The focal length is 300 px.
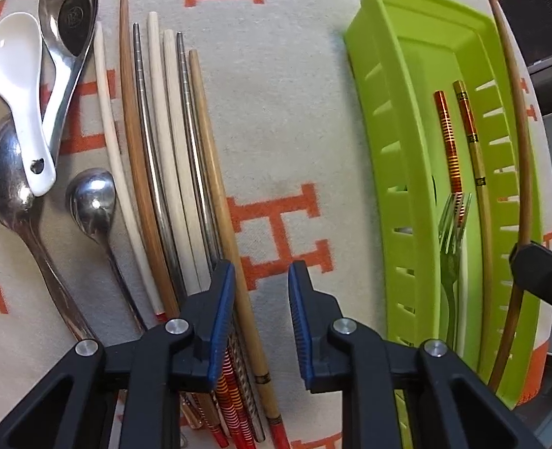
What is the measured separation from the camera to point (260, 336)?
14.1 centimetres

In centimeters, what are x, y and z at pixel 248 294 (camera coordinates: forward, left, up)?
(13.9, 1.3, -3.3)

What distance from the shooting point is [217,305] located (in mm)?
91

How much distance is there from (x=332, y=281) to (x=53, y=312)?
14.1cm

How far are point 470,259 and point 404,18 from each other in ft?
0.529

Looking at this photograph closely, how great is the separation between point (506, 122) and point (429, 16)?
8.7cm

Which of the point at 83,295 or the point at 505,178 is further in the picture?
the point at 505,178

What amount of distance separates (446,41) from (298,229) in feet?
0.562

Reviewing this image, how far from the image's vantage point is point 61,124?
9.8 cm

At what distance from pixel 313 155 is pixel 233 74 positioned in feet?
0.185

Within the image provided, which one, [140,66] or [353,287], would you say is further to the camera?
[353,287]

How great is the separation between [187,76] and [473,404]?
165 mm

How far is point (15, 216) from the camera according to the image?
0.099m

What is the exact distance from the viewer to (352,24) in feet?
0.448

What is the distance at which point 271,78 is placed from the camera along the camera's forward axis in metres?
0.139

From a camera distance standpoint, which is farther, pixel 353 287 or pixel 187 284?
pixel 353 287

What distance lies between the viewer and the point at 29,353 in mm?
109

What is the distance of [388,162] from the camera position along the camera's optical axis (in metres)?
0.140

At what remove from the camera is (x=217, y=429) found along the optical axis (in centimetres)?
13.3

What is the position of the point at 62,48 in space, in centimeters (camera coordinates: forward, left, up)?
(10.4, 10.7, 8.4)

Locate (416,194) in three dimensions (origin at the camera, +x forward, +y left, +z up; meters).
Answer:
(0.122, -0.061, 0.012)
